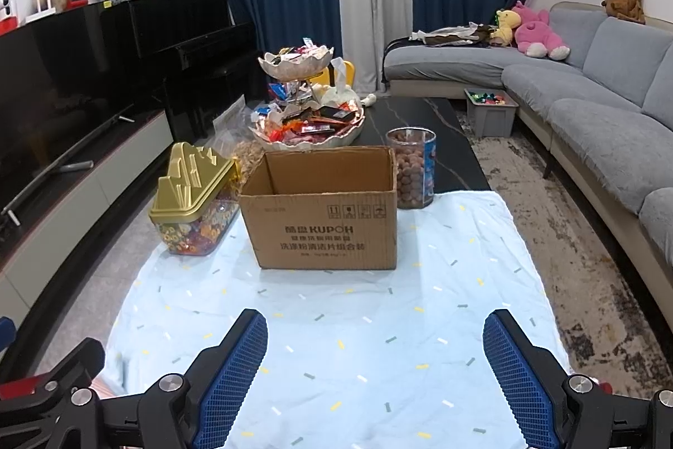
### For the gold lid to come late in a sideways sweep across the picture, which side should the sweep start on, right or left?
Right

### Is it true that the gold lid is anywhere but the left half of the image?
No

